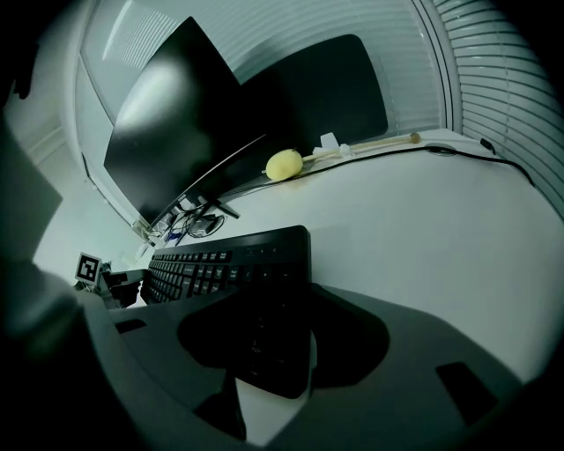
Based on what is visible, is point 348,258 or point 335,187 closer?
point 348,258

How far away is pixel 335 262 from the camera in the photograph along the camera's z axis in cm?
14.7

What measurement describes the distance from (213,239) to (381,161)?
1.316 ft

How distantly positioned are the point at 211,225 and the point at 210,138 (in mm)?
225

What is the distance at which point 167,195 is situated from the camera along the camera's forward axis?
14.02 inches

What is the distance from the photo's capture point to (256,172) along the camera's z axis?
36.9 centimetres

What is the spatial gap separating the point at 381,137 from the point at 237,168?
37.8cm

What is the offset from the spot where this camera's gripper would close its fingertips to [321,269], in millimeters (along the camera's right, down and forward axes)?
(53, 5, 44)

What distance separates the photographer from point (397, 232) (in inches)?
4.82

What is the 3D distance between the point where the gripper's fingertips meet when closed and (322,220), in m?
0.123

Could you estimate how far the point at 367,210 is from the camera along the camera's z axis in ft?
0.526

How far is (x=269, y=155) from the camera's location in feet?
1.044

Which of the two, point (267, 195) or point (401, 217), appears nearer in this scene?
point (401, 217)

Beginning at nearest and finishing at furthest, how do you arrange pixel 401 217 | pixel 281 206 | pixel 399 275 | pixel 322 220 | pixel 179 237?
pixel 399 275 < pixel 401 217 < pixel 322 220 < pixel 281 206 < pixel 179 237

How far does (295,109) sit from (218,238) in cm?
33.6

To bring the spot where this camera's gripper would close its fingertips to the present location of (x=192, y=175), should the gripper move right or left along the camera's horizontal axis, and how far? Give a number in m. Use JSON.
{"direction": "left", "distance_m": 0.237}

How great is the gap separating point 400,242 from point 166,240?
770 mm

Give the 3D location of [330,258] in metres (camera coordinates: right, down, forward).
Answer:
(0.058, 0.045, 0.152)

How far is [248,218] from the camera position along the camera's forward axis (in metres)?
0.300

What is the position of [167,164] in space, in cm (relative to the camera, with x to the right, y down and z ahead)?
(-31.8, -15.9, 28.3)

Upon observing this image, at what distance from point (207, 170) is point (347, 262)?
14.05 inches

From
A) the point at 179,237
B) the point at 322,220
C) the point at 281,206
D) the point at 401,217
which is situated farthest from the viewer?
the point at 179,237

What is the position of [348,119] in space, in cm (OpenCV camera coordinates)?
(13.9, -21.6, 22.3)

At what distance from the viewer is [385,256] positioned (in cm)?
11.8

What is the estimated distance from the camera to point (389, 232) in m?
0.128

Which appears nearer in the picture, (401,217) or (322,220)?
(401,217)
